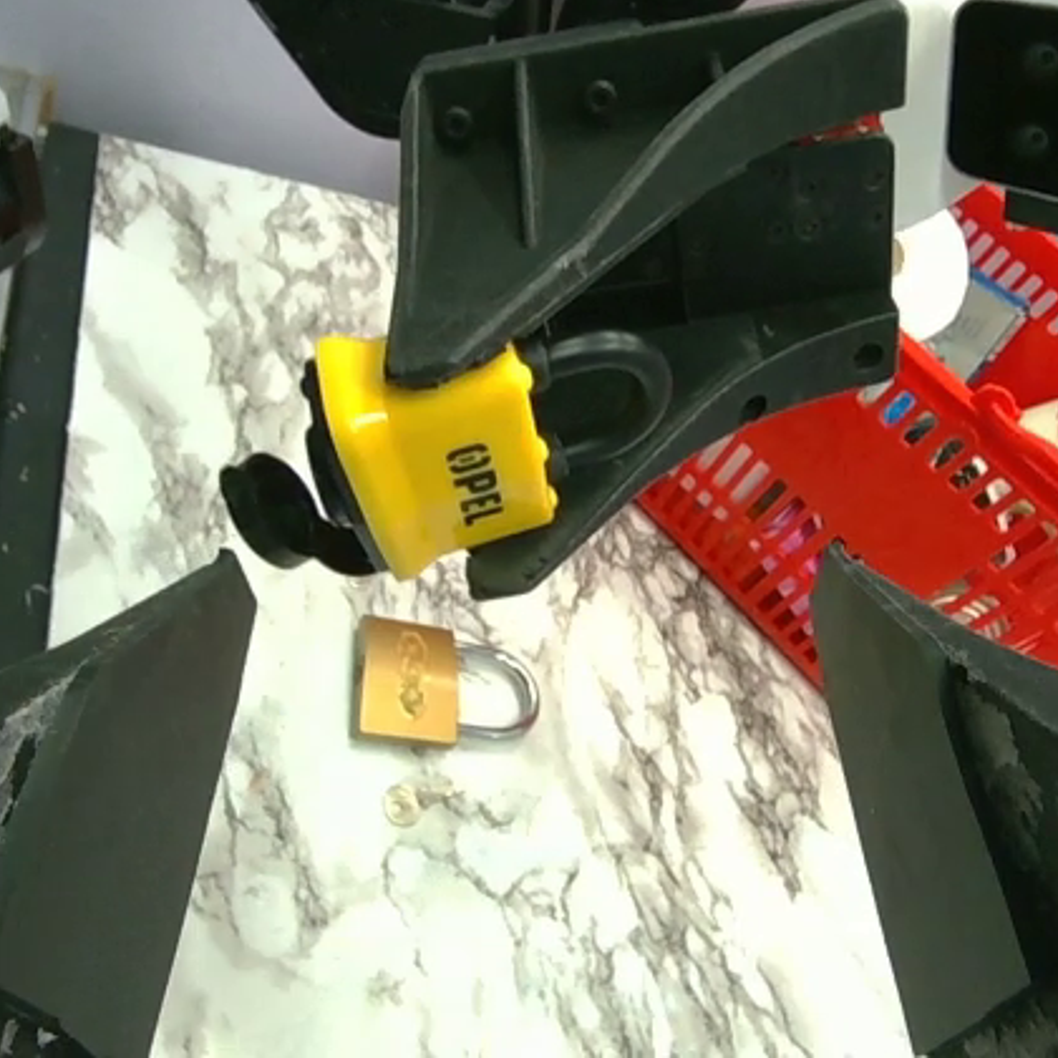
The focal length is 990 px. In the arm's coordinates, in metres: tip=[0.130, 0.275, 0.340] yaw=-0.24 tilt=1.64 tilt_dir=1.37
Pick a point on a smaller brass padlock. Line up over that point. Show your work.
Smaller brass padlock: at (406, 666)
Spot straight below the gripper: below the picture
Offset right in the picture ≈ 0.076 m
Offset up in the picture ≈ 0.189 m
Picture right, in the arm's axes = (cos(yaw), sin(yaw)) = (cos(-0.24), sin(-0.24)) = (0.971, -0.238)
Picture up, in the arm's axes = (-sin(yaw), cos(yaw)) = (0.238, 0.971)
Move = offset right * picture right + offset up * picture up = 0.076 * (0.971, -0.238) + 0.189 * (0.238, 0.971) = (0.119, 0.165) m
Goal = tip + move = (0.130, 0.275) + (0.119, 0.165) = (0.249, 0.440) m
Distance to move = sqrt(0.119^2 + 0.165^2) = 0.203 m
Lined up before the move (within 0.02 m)? 0.203 >= 0.02, so no
